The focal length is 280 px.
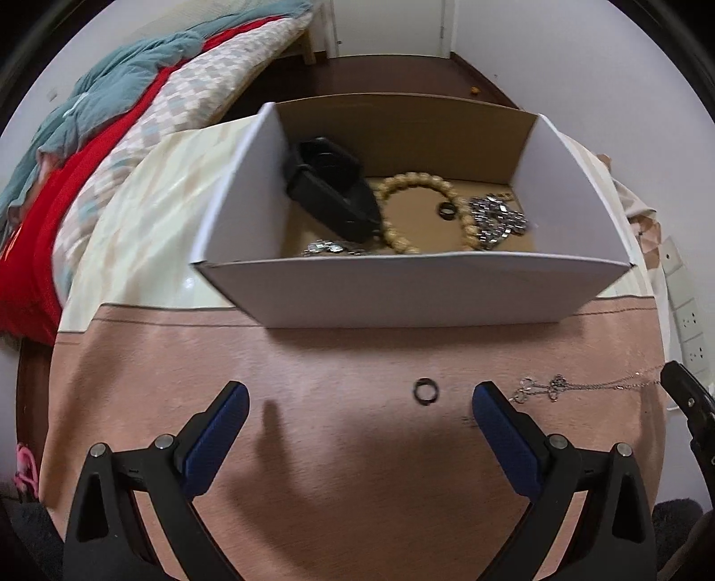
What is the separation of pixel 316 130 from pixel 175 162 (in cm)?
19.9

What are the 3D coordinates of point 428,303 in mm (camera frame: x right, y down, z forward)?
(28, 0, 109)

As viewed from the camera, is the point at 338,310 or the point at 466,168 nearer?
the point at 338,310

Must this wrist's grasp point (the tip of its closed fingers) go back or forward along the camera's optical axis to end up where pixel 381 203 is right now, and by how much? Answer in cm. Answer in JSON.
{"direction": "forward", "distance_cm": 4.1}

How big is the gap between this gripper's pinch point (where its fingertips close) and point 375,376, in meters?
0.008

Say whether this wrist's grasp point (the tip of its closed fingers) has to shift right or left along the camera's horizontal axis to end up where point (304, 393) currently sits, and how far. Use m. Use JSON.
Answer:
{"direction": "left", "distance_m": 0.027}

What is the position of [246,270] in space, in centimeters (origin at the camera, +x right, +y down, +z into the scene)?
(-3.6, -1.1, 8.3)

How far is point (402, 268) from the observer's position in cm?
8.3

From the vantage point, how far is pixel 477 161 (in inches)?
6.42

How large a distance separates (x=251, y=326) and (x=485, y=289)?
12.1 cm

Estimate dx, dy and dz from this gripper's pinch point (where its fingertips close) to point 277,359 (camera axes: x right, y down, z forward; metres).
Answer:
(-0.043, -0.005, 0.007)

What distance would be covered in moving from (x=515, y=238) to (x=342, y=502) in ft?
0.611

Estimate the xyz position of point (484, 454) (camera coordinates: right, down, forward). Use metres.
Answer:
(0.063, 0.076, 0.112)

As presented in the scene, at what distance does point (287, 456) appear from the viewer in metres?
0.118

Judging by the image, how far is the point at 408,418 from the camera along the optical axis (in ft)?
0.403

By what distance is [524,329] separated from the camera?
5.35 inches

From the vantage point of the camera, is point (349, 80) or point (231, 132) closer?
point (231, 132)

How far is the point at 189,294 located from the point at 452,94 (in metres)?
1.542

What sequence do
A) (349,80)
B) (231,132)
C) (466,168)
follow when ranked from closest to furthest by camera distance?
(466,168), (231,132), (349,80)

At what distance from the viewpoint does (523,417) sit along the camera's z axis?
0.076 m

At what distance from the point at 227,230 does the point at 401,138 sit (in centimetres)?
12.4

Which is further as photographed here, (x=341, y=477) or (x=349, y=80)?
(x=349, y=80)

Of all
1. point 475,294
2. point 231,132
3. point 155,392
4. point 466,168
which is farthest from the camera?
point 231,132

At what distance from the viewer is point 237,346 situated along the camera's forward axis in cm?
14.2

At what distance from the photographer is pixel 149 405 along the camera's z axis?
12.7 cm

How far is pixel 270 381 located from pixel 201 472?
7.2 cm

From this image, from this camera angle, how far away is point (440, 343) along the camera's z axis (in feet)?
0.449
